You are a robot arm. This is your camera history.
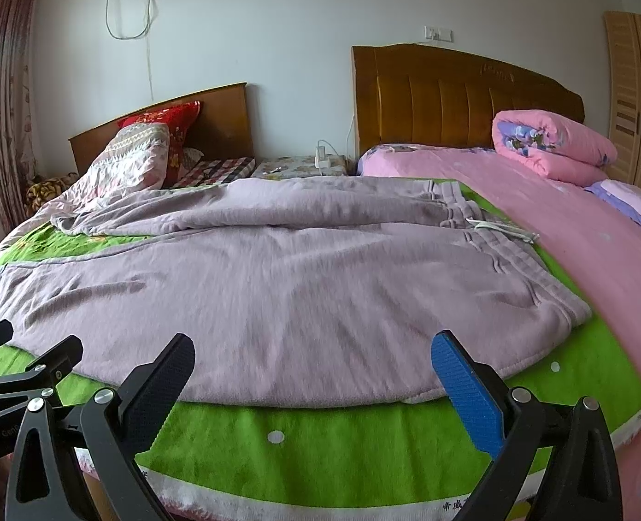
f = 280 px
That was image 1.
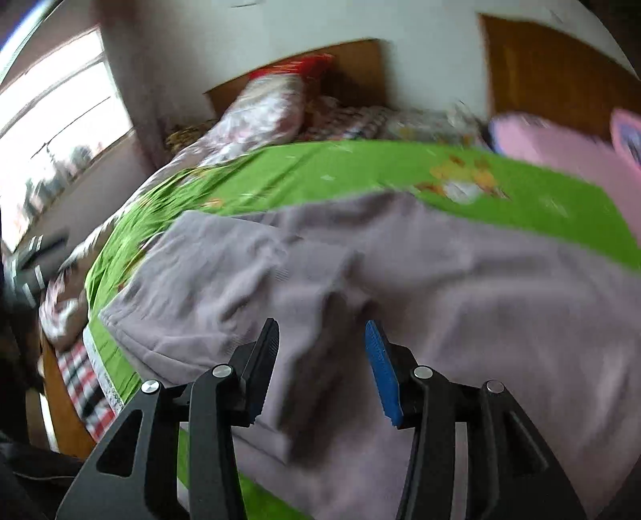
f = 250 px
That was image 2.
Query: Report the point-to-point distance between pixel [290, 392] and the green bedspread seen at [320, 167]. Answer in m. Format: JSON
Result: {"result_m": 0.359}
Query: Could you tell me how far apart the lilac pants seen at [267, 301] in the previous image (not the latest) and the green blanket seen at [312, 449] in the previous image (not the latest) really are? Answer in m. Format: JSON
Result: {"result_m": 0.136}
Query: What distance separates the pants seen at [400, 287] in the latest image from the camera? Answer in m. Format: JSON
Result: {"result_m": 0.184}
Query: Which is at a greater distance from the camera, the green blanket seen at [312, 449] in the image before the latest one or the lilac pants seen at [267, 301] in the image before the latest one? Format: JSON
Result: {"result": "lilac pants"}
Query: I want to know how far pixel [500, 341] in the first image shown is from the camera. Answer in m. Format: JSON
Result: {"result_m": 0.178}
